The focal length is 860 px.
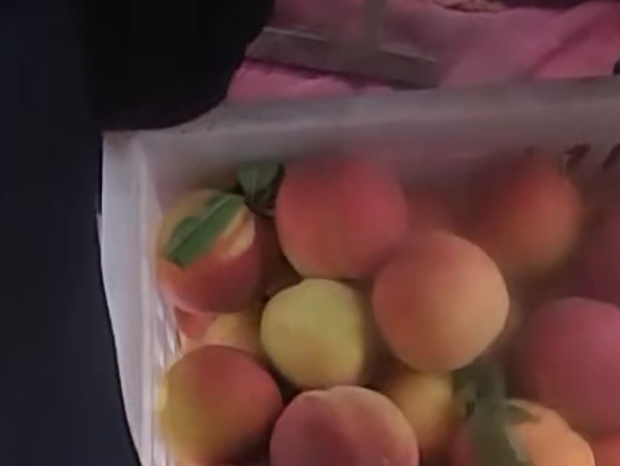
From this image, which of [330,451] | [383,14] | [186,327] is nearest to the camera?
[330,451]

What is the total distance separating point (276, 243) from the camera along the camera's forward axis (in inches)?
17.79

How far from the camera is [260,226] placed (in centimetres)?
44.7

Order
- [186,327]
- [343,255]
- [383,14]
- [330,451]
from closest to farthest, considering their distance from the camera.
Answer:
[330,451] < [343,255] < [186,327] < [383,14]

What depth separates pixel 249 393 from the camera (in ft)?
1.37

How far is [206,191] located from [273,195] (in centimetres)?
3.6

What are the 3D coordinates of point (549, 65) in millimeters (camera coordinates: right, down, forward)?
(220, -154, 804)

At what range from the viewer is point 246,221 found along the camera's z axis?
44.5 cm

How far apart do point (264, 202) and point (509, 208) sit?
129mm

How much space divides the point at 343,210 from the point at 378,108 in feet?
0.21

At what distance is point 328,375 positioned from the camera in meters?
0.42

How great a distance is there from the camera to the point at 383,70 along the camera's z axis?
785 mm

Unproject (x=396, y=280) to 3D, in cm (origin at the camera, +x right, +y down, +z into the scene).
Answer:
(4.2, 2.3, 42.2)

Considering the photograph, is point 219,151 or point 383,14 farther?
point 383,14

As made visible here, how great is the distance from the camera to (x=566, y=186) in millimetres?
464

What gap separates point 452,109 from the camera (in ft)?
1.47

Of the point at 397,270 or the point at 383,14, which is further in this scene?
the point at 383,14

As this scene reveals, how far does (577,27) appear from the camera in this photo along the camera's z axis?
2.640ft

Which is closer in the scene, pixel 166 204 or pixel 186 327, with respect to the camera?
pixel 166 204

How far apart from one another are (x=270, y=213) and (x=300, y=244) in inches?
1.07

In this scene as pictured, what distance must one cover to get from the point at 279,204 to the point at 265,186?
0.061ft

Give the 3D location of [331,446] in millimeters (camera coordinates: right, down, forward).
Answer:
(9, 94, 381)

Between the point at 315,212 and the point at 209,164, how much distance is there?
0.213ft
